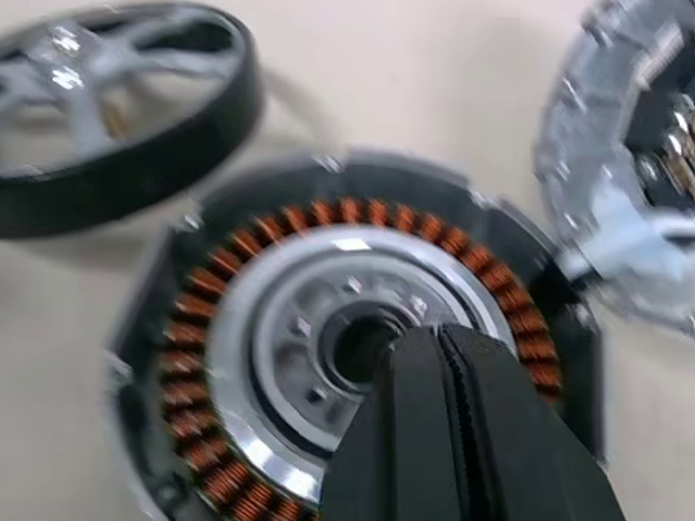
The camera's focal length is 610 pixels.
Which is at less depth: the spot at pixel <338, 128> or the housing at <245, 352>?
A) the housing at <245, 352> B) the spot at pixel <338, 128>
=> A
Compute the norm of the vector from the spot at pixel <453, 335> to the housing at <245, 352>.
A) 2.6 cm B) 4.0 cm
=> B
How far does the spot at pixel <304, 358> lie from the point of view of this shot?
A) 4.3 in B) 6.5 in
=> A
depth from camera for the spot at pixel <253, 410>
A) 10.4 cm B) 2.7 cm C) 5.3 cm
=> A
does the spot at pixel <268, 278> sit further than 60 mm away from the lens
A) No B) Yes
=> B
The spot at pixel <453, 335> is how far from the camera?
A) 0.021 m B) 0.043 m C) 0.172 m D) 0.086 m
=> D
